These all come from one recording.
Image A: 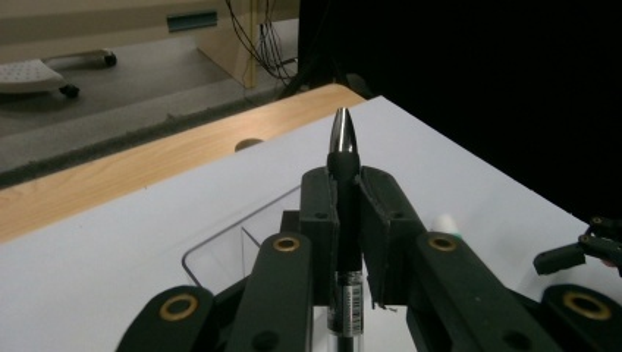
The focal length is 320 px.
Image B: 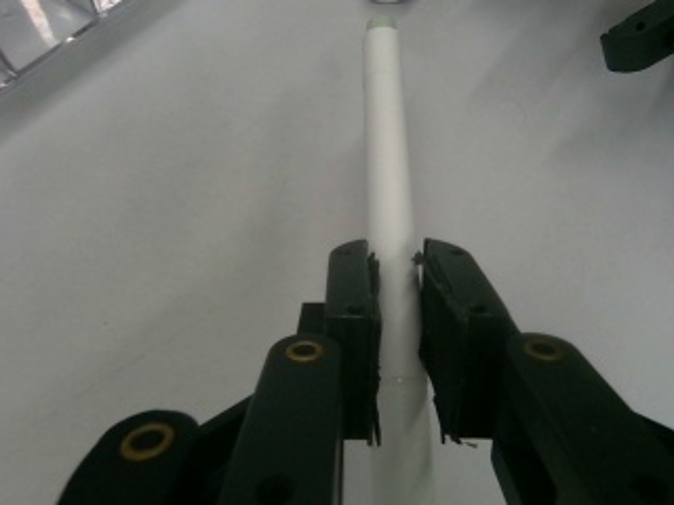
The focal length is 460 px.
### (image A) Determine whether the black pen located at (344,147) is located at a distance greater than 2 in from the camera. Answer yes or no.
yes

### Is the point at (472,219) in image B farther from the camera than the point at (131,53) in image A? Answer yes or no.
no

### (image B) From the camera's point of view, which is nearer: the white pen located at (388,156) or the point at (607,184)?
white pen located at (388,156)

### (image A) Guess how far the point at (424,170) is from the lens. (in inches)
16.8

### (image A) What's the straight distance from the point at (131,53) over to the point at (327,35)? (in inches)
46.9

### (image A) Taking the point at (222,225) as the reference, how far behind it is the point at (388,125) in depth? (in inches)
6.6

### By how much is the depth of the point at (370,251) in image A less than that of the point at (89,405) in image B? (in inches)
2.1

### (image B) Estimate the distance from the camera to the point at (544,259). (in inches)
6.8

